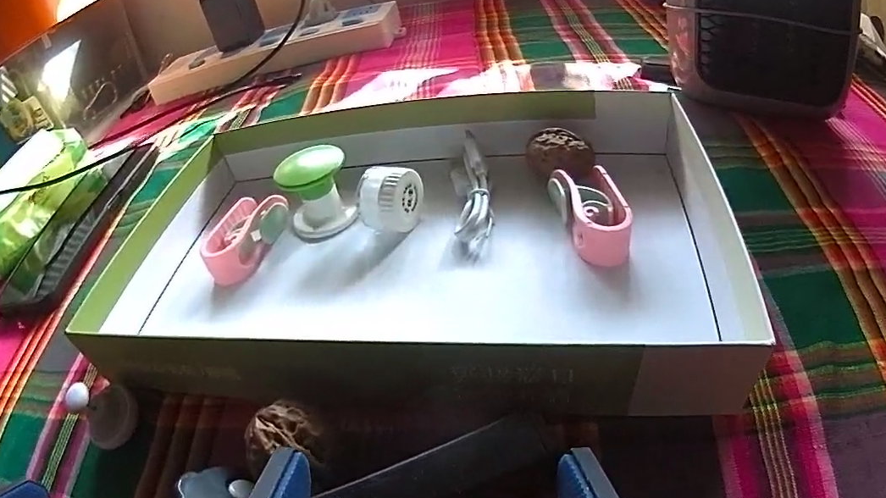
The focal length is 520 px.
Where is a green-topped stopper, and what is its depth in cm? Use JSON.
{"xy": [310, 183], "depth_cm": 20.8}
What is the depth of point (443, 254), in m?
0.207
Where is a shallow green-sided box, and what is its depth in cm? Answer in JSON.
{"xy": [687, 386], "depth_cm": 13.0}
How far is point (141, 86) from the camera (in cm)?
52.4
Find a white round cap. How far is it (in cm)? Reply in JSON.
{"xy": [386, 196], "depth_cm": 20.2}
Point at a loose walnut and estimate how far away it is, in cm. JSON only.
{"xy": [285, 428], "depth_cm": 13.4}
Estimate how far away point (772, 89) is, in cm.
22.0
